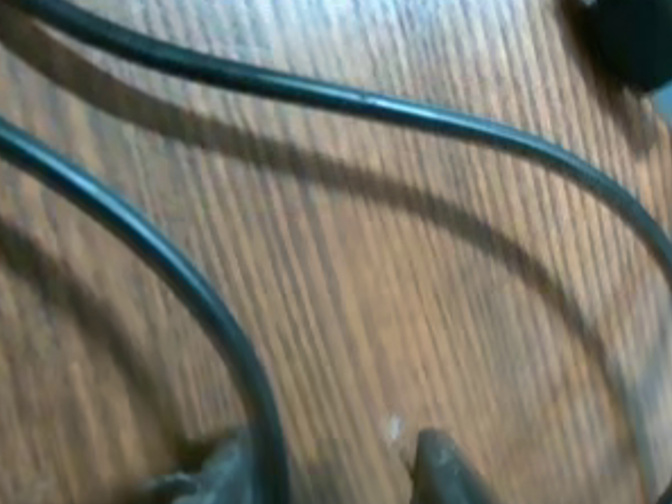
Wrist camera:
How far away does the point at (643, 120) sit from the point where this was shot? Reply in plain English.
It's roughly 4.9 inches from the lens.
How far from the camera would you say the point at (530, 213) is? Reply in plain English.
Approximately 4.5 inches.
Is it the case that the point at (53, 138) lies farther from the camera than the point at (474, 71)?
No.
how far apart the point at (643, 120) and the point at (32, 367)
Reply in plain English.
Approximately 4.0 inches.
Tell me how far it is between the point at (26, 55) and the point at (530, 213). Reply in plain English.
Best guess: 3.0 inches.
Can you tell how far the point at (32, 367) is from the camera? Reply in plain English.
Looks like 3.3 inches.
